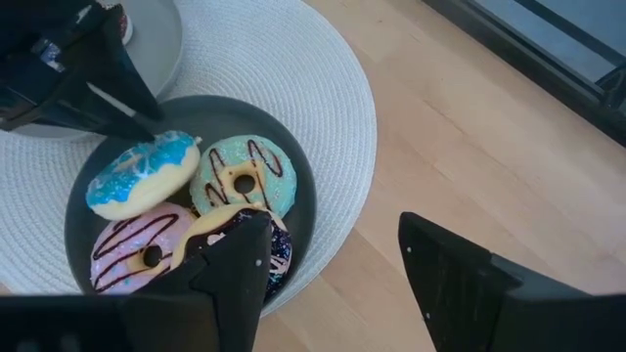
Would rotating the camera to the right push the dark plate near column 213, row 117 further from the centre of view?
yes
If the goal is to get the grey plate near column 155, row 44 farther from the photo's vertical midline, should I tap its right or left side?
right
